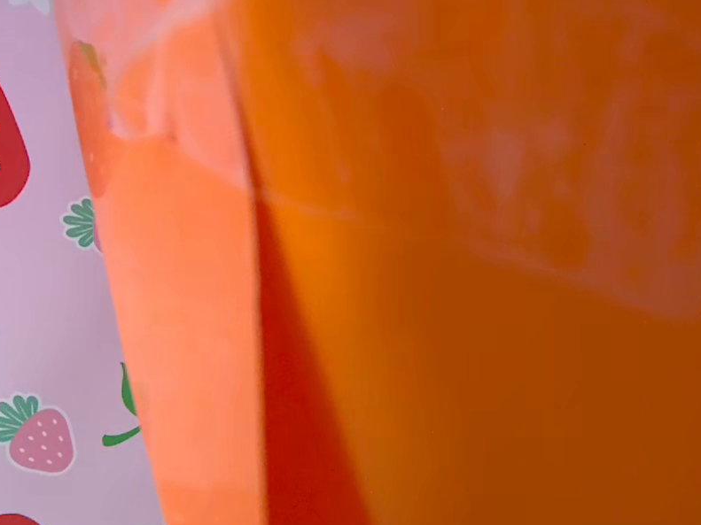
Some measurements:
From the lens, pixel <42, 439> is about 0.66 metres away.
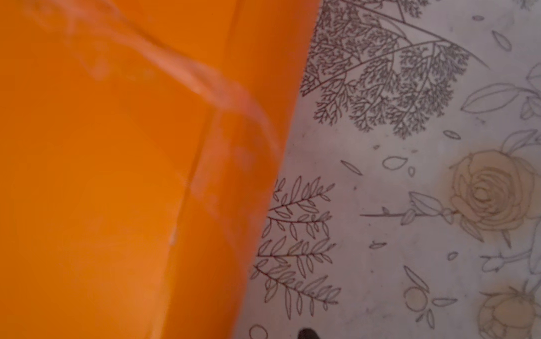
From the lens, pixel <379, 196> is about 0.13 metres away.
